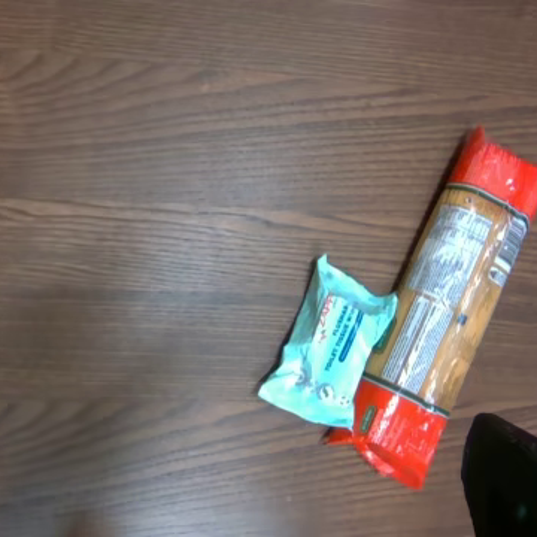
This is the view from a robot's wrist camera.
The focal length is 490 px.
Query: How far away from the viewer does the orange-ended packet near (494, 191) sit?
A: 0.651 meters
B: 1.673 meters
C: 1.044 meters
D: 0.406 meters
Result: D: 0.406 meters
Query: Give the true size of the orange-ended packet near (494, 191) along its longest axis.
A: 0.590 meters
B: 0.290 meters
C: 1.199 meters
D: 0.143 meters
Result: B: 0.290 meters
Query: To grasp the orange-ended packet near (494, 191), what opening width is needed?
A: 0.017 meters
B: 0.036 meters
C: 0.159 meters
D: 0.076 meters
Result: D: 0.076 meters
